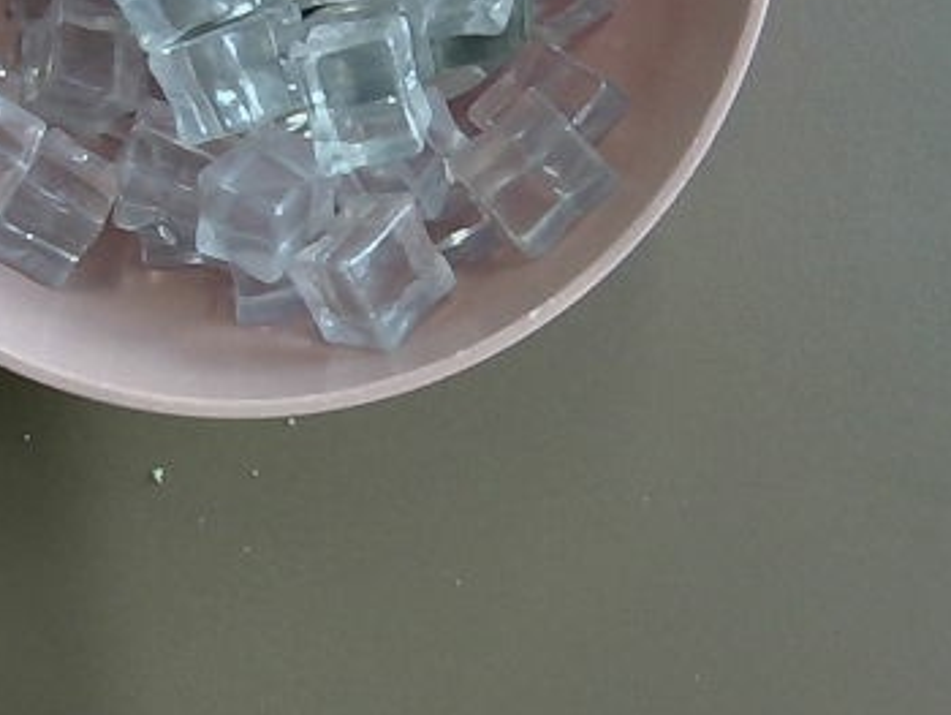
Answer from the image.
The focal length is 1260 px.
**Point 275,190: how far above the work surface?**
around 8.1 centimetres

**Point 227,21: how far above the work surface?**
around 8.4 centimetres

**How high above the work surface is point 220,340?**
around 5.9 centimetres

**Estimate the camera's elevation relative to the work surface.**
around 32.8 centimetres

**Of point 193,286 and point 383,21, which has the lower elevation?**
point 193,286

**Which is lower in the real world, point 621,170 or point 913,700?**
point 913,700

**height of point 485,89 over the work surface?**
around 6.8 centimetres

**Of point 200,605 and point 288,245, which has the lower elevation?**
point 200,605

